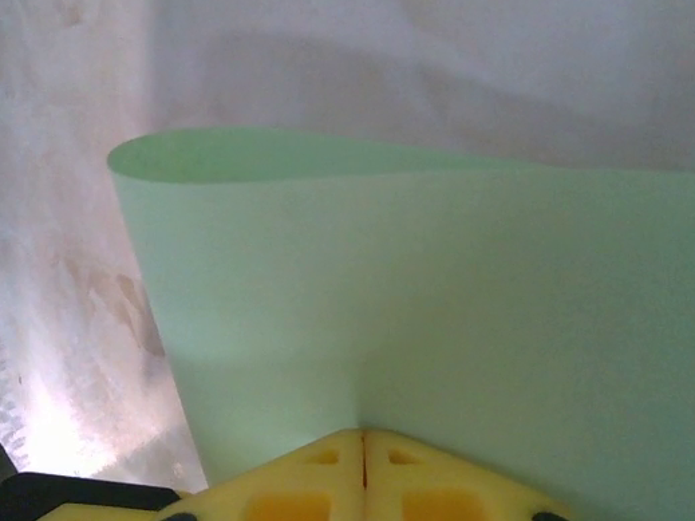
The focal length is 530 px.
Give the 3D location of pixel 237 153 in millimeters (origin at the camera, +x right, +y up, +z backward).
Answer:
(-20, 20, -98)

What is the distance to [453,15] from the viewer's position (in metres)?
0.065

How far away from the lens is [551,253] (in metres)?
0.063

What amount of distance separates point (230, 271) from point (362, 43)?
5.3cm

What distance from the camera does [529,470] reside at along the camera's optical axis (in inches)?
2.88

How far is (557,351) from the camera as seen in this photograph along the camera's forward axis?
0.066m

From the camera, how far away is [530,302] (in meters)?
0.066

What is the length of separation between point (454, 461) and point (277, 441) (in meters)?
0.047

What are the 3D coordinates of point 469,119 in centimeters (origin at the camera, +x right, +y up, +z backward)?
(1.6, 1.8, -6.7)

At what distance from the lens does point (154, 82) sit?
0.113 metres

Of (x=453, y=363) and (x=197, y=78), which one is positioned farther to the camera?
(x=197, y=78)

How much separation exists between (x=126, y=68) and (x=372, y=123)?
0.236ft

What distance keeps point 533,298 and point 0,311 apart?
9.96 inches

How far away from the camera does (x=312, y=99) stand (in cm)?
8.4

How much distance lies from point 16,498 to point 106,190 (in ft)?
0.246

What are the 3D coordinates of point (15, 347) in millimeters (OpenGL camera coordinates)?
(-149, -39, -238)

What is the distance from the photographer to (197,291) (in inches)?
4.65

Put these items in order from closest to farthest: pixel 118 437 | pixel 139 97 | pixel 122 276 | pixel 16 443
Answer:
pixel 139 97
pixel 122 276
pixel 118 437
pixel 16 443

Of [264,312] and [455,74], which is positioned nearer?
[455,74]

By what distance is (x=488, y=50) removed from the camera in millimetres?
63

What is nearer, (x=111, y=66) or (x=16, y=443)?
(x=111, y=66)

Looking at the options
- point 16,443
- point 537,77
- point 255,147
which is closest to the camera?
point 537,77
